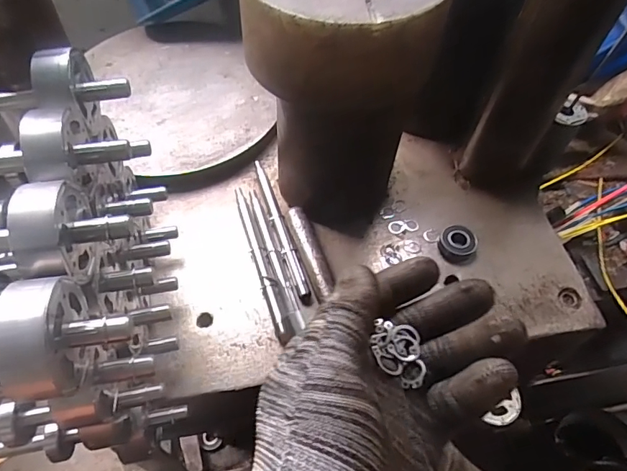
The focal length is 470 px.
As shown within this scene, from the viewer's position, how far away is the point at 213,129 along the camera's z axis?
0.499 meters

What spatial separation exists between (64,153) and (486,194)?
0.397m

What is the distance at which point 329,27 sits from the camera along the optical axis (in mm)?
279

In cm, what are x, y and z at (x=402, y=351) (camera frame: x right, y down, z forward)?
(4.5, 5.9, 24.0)

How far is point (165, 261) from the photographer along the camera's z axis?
1.412 ft

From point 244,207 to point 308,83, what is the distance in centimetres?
17.8

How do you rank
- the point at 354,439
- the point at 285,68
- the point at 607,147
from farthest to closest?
the point at 607,147 → the point at 285,68 → the point at 354,439

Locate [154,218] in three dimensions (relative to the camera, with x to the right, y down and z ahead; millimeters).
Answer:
(-158, -17, 454)

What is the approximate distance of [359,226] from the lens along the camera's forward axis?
458mm

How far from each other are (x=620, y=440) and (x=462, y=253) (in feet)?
1.388

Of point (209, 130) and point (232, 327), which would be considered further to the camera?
point (209, 130)

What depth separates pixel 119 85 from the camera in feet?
0.920

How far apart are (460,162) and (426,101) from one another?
0.078 m

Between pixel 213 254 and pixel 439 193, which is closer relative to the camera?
pixel 213 254

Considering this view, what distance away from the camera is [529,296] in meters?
0.429

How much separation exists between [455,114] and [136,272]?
0.383 metres

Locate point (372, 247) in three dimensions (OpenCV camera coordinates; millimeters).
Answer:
(56, 11, 452)

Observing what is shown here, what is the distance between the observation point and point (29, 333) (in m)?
0.176

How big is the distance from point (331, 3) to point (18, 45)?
195mm

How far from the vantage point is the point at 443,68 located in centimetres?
49.7

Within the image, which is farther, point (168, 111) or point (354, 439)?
point (168, 111)

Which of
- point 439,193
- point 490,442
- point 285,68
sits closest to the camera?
point 285,68

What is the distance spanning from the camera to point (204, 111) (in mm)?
514
